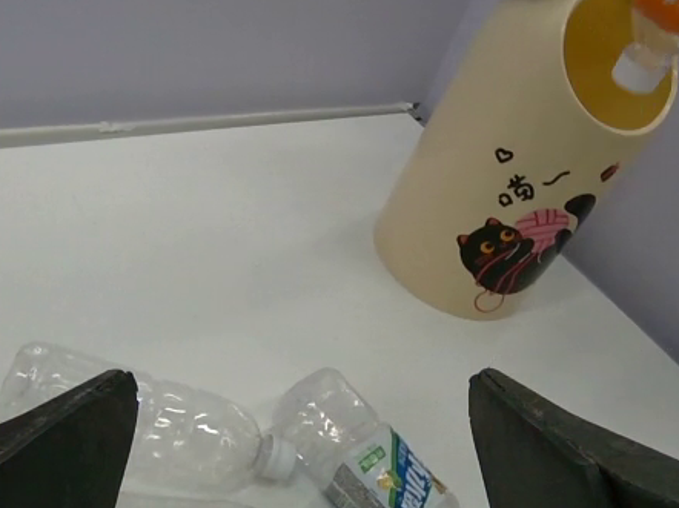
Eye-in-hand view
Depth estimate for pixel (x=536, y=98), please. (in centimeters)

~53.4 centimeters

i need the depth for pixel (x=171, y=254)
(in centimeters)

~59.4 centimeters

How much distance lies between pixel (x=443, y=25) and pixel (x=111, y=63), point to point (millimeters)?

~525 millimeters

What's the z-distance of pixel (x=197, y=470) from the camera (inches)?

~17.2 inches

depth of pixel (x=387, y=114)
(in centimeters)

~100.8 centimeters

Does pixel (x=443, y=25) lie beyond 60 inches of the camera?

no

